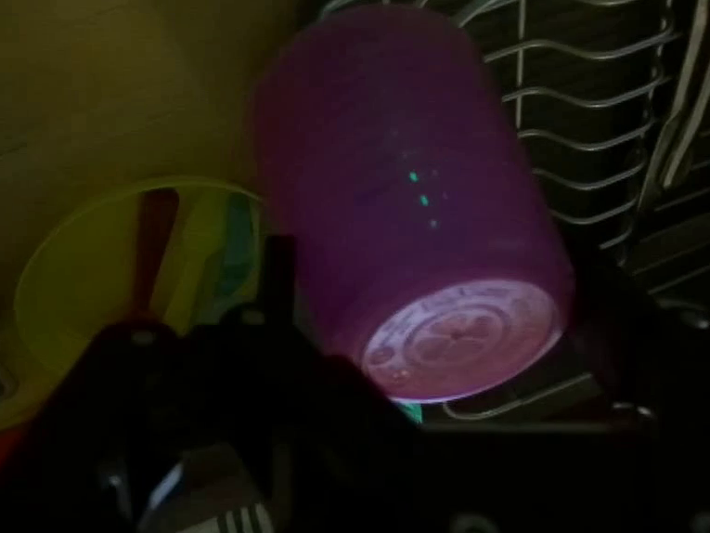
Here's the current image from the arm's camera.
Input: Tell me the actual length of the purple cup @ <436, 276>. In cm, please. Digits only.
Output: 10
Input: Let's figure out how wide the purple cup @ <436, 276> is. In cm, please. Digits only.
Output: 6
Input: Which has more distance from the camera: the purple cup @ <436, 276> or the yellow bowl @ <73, 292>?
Output: yellow bowl
